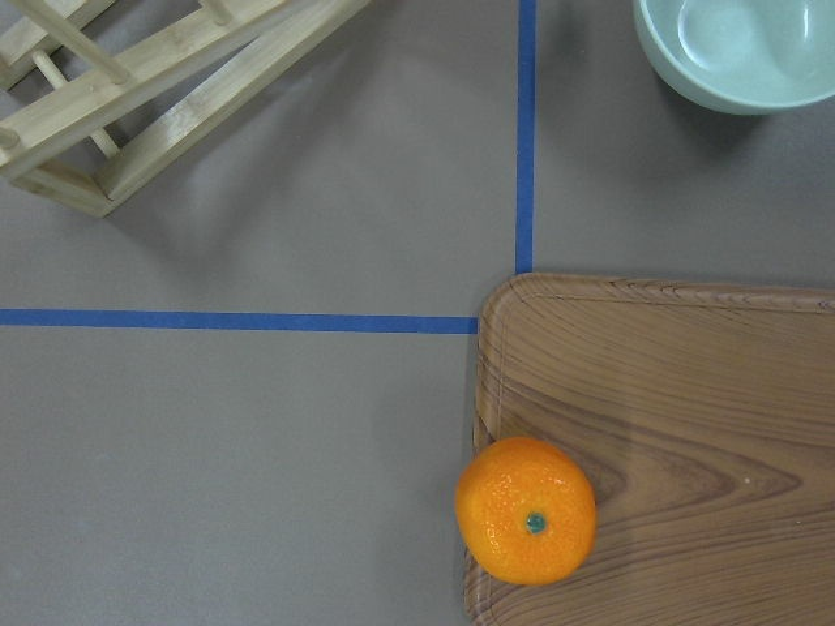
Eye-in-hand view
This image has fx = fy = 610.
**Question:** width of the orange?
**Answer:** about 6.7 cm

